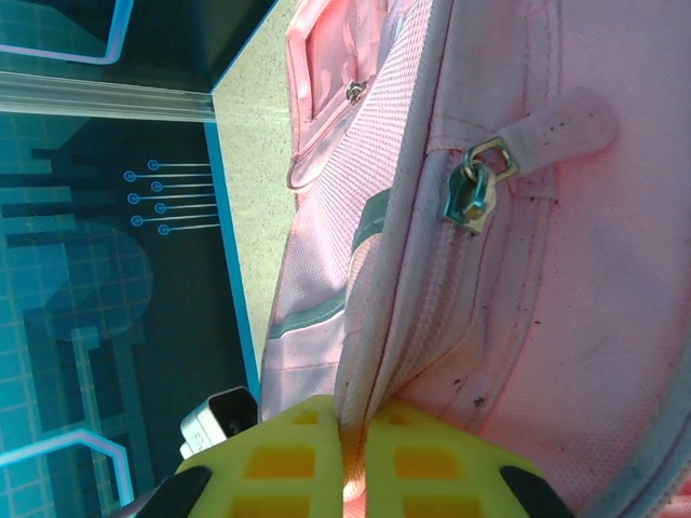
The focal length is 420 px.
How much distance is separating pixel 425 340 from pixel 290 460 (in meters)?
0.037

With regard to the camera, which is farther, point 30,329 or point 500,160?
point 30,329

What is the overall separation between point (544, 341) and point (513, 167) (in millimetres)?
42

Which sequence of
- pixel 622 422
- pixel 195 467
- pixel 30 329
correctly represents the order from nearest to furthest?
pixel 195 467, pixel 622 422, pixel 30 329

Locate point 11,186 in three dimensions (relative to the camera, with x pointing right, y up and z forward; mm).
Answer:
(-483, 111, 602)

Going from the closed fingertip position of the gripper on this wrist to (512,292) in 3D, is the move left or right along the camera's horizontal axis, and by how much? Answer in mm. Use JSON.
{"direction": "right", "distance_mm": 39}

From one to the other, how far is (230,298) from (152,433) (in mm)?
250

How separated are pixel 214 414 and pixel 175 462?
564 millimetres

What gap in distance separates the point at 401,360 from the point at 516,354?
34 millimetres

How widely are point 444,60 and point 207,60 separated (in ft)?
2.135

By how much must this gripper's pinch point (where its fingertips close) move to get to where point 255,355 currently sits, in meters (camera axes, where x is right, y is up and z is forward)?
(-0.150, -0.115, 0.594)

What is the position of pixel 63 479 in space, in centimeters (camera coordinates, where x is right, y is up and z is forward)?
(-41.1, -31.3, 60.5)

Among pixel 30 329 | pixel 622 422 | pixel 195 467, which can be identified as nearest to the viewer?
pixel 195 467

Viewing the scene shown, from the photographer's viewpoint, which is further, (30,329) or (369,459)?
(30,329)

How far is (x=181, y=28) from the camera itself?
1.819ft

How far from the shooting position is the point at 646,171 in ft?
0.323

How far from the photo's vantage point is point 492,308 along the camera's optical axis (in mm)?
101

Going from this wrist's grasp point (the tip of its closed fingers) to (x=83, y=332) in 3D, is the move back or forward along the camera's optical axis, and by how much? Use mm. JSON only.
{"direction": "forward", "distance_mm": 543}

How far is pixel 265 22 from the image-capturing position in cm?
52.1

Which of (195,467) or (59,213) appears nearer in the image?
(195,467)

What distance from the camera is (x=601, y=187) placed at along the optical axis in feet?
0.333

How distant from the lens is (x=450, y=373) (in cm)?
9.7

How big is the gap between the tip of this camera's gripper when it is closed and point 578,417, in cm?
5.2

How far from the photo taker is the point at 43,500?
1.941ft

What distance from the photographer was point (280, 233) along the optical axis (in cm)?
56.0

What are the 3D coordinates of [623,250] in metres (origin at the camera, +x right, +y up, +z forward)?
(0.065, 0.003, 0.099)

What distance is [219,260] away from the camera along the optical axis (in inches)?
29.93
